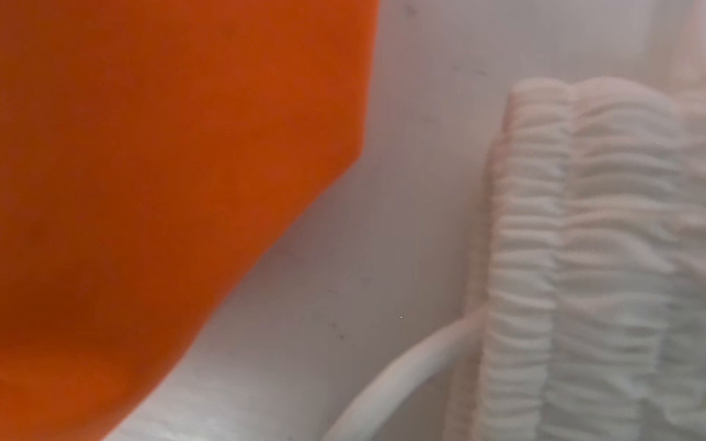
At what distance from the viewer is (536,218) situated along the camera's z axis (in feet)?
0.293

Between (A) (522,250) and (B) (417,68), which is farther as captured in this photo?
(B) (417,68)

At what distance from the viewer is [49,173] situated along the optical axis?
9.7cm

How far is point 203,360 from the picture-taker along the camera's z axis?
0.355 feet

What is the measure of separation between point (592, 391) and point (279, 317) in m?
0.066

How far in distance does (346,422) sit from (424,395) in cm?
1.9

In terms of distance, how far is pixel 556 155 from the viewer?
0.296ft

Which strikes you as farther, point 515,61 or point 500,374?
point 515,61

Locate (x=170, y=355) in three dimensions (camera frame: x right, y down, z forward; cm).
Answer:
(-3.9, 2.7, 10.2)

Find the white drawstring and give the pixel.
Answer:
[357, 413]

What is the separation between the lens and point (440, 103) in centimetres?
11.4

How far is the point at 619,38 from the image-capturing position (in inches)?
4.58

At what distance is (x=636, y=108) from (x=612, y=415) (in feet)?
0.170

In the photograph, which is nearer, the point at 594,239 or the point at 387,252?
the point at 594,239

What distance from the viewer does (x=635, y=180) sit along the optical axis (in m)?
0.087

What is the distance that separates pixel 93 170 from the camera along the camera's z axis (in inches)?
3.85

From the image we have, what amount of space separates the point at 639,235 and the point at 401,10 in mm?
68

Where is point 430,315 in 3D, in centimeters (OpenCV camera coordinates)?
(1.9, 2.2, 11.2)
